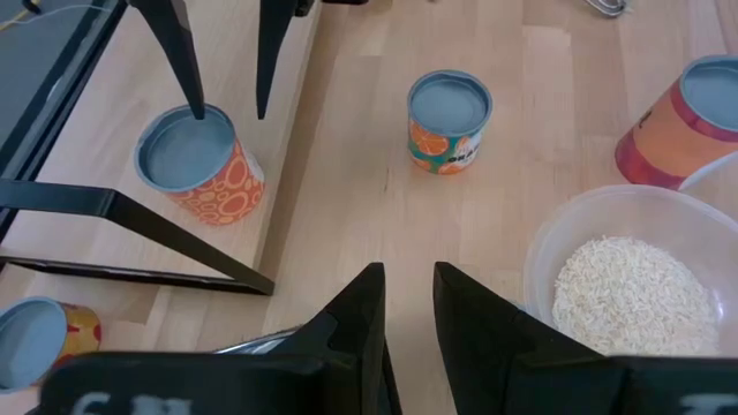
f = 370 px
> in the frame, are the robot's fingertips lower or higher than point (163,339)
Higher
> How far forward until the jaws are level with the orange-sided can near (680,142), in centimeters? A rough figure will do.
16 centimeters
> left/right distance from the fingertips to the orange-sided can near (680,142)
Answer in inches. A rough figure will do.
8 inches to the right
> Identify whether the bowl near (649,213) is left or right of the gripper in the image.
Right
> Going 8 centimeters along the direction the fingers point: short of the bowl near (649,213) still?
Yes
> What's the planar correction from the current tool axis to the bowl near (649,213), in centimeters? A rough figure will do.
19 centimeters to the right; 4 centimeters down
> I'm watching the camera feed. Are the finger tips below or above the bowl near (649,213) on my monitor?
Below
